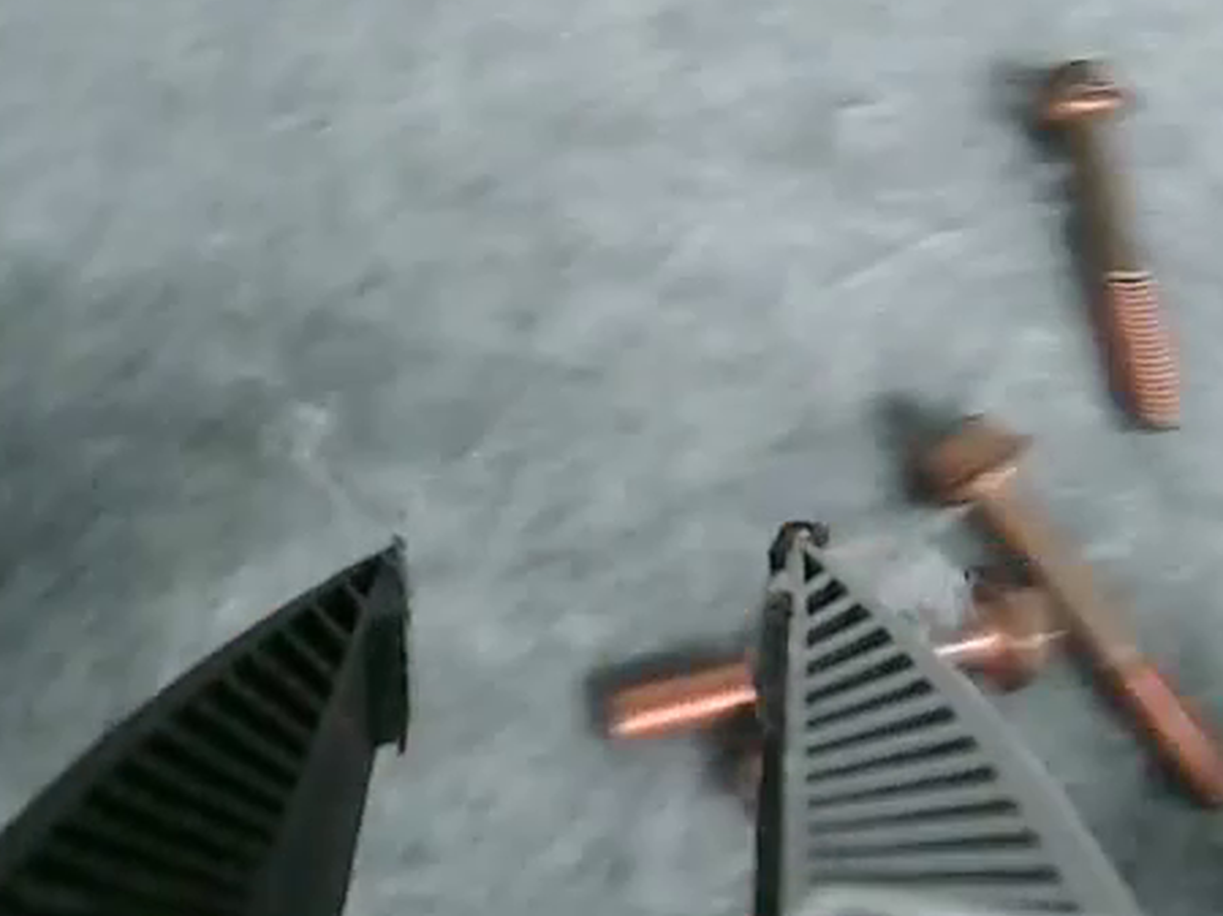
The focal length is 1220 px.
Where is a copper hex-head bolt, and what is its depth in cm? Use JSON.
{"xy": [1077, 99], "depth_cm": 24.8}
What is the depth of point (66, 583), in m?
0.184
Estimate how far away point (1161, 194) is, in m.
0.255
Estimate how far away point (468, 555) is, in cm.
19.7
